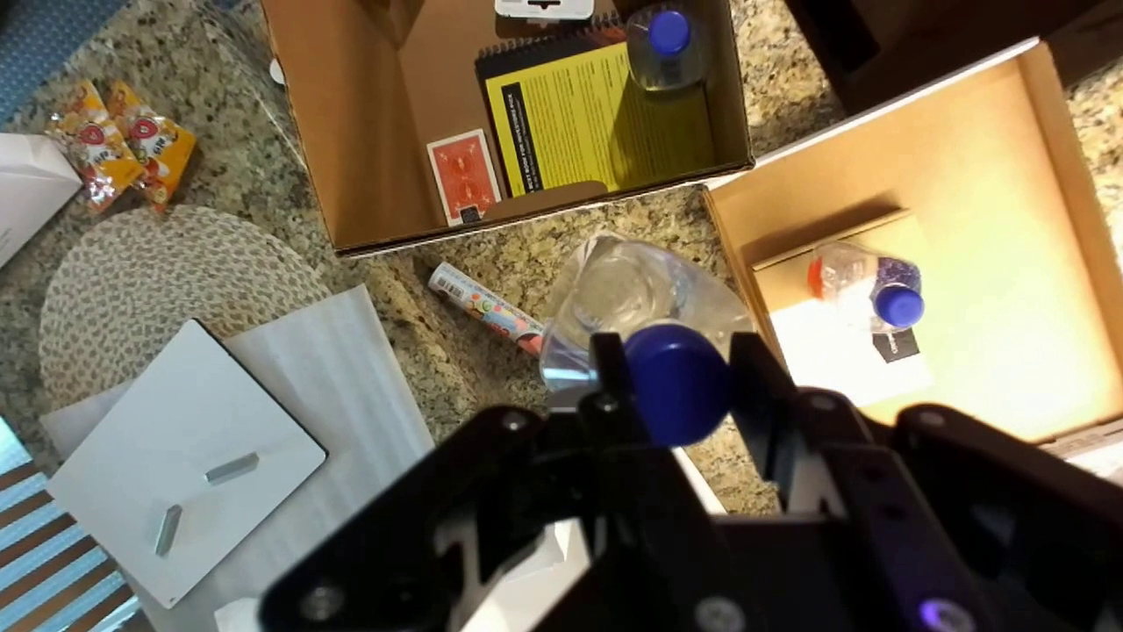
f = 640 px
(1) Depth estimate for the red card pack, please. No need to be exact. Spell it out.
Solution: seventy centimetres
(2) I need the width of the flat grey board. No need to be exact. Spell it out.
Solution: twenty centimetres
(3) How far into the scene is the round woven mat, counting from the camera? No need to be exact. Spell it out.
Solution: sixty-six centimetres
